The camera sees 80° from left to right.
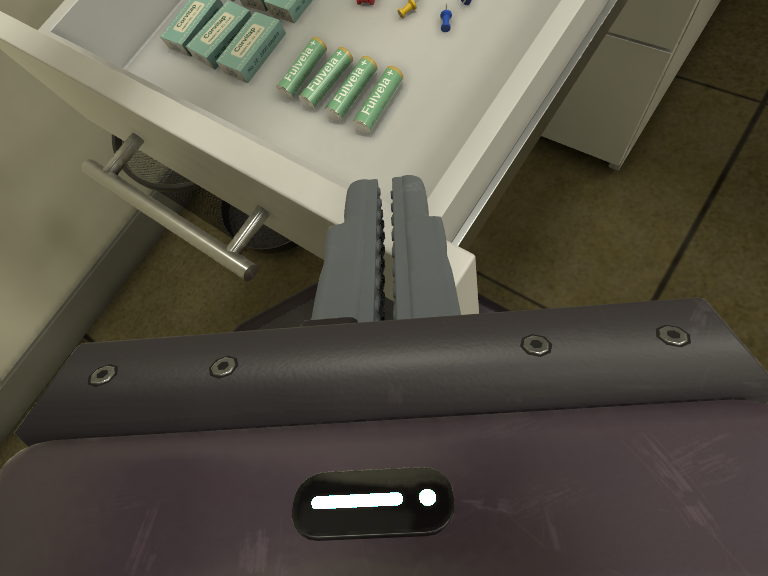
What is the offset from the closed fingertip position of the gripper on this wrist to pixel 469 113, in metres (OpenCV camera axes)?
(0.057, -0.089, 0.149)

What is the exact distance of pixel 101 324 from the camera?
3.011 feet

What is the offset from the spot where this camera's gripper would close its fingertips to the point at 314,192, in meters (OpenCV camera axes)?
(-0.034, -0.015, 0.054)

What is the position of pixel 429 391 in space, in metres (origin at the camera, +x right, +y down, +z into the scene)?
(0.007, 0.015, 0.066)

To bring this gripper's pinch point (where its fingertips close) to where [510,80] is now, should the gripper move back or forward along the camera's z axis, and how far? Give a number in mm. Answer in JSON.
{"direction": "forward", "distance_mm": 80}

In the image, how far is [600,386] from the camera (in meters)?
0.064

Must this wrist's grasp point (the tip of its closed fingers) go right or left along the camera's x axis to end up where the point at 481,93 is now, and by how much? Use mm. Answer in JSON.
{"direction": "right", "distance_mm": 66}

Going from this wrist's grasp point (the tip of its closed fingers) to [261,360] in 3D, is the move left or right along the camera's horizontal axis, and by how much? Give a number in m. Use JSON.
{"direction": "left", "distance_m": 0.021}

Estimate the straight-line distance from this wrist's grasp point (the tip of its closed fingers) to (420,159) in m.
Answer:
0.158

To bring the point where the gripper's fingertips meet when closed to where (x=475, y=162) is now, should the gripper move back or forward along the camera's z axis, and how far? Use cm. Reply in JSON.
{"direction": "forward", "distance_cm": 7.0}

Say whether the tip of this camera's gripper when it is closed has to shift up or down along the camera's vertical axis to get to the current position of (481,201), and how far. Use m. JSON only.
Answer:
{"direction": "up", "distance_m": 0.020}

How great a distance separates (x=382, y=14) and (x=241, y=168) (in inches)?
8.30

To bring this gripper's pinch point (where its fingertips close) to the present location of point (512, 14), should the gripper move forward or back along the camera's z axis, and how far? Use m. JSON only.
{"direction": "forward", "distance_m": 0.167}

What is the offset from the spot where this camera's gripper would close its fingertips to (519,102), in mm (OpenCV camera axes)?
(70, -68, 79)

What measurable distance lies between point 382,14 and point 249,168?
8.28 inches

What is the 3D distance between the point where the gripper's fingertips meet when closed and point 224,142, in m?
0.122

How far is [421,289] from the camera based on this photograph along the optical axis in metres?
0.104

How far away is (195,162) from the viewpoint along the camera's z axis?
0.285m

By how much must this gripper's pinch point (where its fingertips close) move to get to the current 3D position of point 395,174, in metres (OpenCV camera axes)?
(0.006, -0.047, 0.146)

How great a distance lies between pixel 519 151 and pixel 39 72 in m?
0.357
